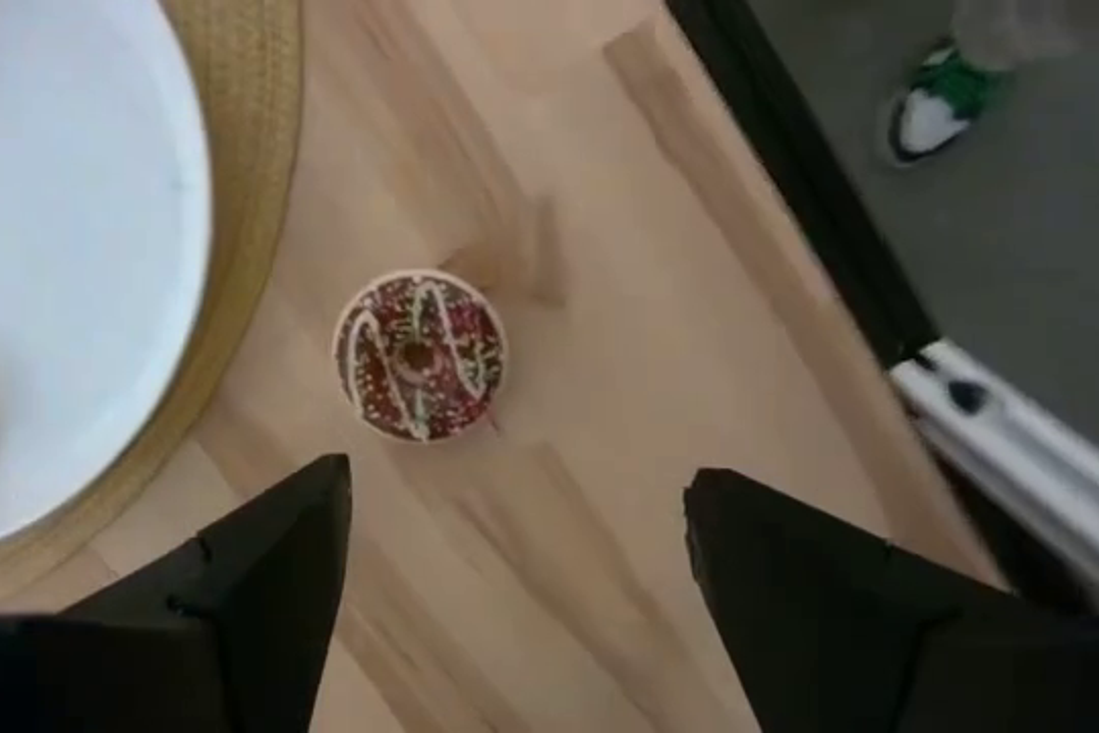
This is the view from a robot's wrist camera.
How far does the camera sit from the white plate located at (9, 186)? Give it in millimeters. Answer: 174 mm
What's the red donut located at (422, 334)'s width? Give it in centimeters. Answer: 4.7 cm
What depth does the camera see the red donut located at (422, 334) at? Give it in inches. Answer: 7.1 in
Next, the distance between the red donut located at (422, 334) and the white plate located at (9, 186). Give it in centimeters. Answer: 11.7 cm
